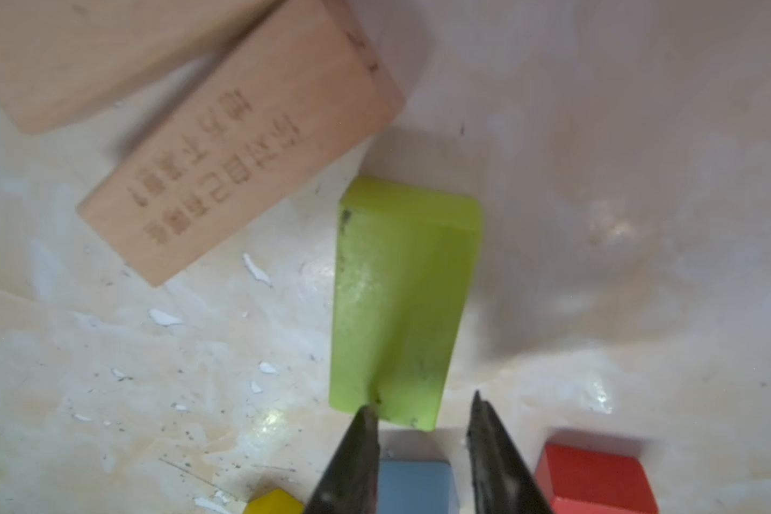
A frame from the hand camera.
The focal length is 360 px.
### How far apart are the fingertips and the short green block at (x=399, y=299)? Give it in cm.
Roughly 3.7 cm.

